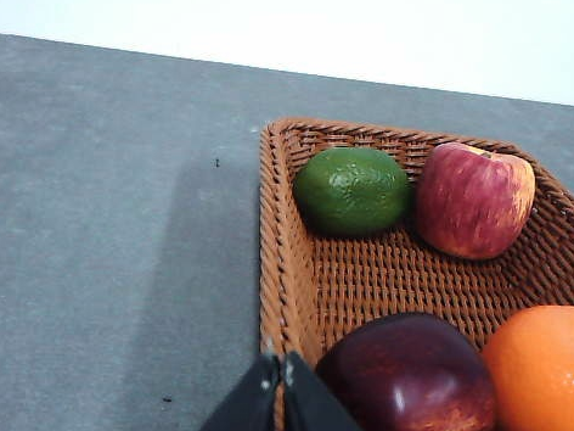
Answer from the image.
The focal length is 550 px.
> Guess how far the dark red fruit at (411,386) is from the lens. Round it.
Approximately 19 cm.
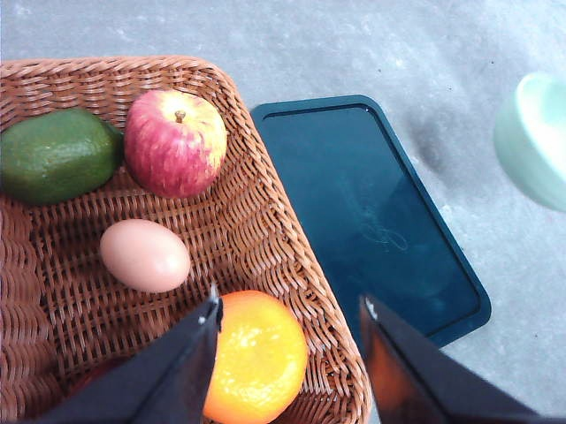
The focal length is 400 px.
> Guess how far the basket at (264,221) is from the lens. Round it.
Approximately 30 cm.
